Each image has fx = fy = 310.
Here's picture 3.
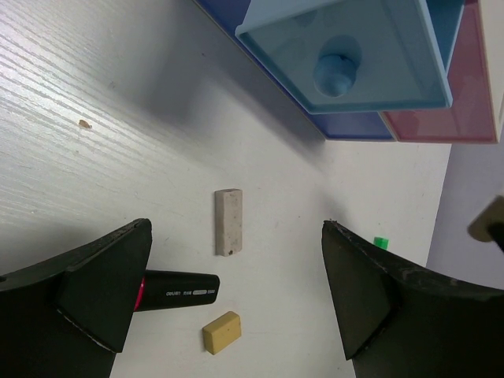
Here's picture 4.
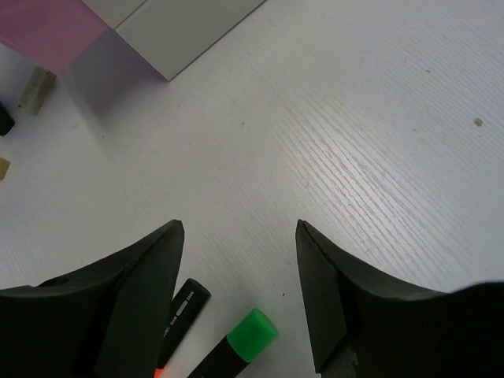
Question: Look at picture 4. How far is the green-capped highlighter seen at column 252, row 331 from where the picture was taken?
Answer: 236 millimeters

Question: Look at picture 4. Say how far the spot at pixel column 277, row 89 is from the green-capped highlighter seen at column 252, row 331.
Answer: 205 millimeters

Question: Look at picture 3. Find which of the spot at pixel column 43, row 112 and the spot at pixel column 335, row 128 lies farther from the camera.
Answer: The spot at pixel column 335, row 128

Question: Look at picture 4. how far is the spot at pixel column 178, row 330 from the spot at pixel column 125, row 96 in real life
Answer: 236 millimeters

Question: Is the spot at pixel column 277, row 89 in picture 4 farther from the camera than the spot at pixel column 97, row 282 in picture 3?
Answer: Yes

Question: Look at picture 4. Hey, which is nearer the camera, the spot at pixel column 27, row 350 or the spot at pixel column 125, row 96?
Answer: The spot at pixel column 27, row 350

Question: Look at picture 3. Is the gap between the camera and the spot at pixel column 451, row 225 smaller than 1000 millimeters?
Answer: Yes

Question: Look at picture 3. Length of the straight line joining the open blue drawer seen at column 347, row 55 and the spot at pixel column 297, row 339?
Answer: 339 millimeters

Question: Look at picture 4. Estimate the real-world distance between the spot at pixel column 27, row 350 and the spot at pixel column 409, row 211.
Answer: 241 millimeters

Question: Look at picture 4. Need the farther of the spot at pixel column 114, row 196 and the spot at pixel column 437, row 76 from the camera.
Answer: The spot at pixel column 114, row 196

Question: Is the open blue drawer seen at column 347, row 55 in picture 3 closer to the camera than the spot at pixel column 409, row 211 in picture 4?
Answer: Yes

